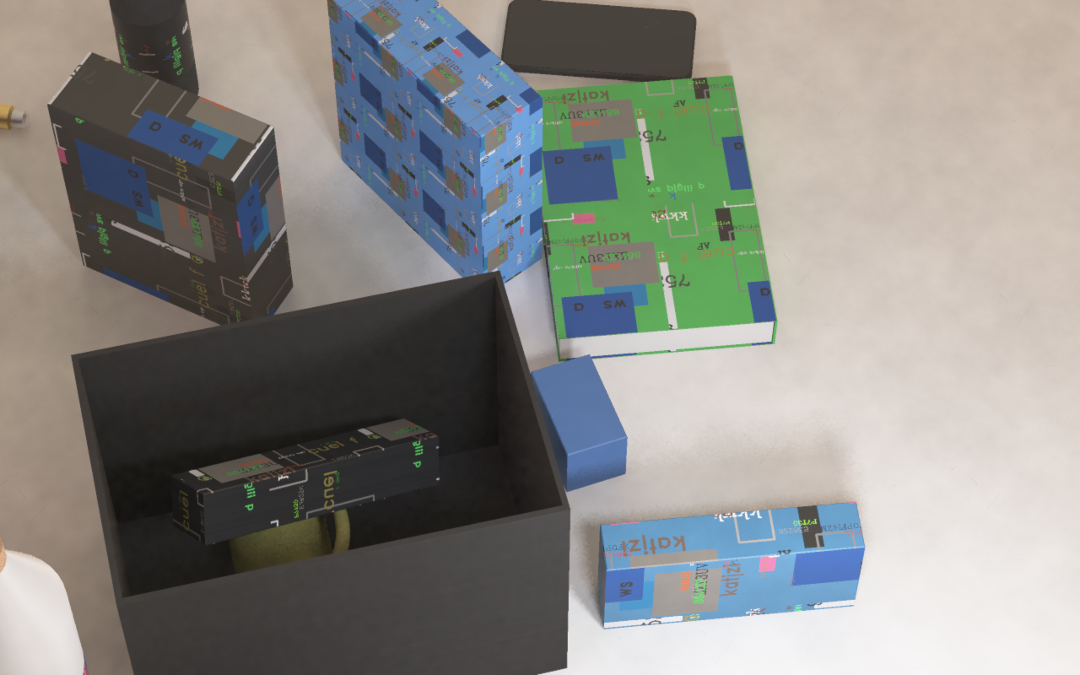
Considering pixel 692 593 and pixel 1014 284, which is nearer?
pixel 692 593

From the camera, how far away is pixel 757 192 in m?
2.245

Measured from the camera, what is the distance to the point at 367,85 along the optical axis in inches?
83.94

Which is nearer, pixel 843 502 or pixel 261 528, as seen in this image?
pixel 261 528

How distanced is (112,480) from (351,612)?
25.6 centimetres

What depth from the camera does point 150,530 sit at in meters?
2.059

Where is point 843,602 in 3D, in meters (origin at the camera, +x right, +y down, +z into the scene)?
(0.221, 0.193, 2.020)

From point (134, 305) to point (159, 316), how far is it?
0.078 ft

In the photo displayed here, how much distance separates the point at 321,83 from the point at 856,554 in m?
0.647

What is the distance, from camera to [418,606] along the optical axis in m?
1.871

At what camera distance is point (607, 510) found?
2.073 m

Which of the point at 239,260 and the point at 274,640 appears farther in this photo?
the point at 239,260

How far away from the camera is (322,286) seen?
2191 mm

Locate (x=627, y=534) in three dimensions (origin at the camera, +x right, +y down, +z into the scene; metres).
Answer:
(0.062, 0.139, 1.961)

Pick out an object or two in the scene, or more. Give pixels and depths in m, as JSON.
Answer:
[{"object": "plug", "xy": [13, 117], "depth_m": 2.267}]

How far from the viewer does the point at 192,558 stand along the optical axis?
2045 mm

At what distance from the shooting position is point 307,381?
1973 millimetres

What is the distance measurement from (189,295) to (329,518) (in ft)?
0.731
